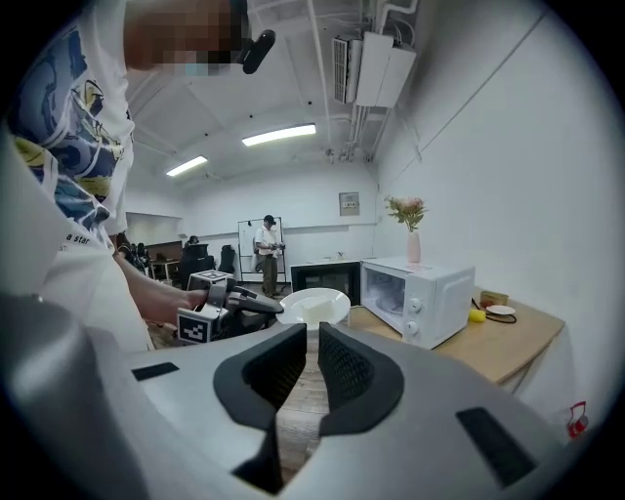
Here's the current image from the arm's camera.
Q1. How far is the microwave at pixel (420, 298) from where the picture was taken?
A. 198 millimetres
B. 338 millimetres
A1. B.

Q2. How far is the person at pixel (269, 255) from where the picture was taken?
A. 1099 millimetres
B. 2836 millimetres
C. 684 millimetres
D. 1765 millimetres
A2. B.

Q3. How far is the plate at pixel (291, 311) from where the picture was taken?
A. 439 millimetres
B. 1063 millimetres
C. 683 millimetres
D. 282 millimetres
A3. D.

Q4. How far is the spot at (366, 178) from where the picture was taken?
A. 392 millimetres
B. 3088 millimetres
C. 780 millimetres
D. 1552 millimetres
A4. B.

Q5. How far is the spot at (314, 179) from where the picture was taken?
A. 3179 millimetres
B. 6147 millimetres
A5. A.

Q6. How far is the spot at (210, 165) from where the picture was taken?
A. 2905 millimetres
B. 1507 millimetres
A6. A.

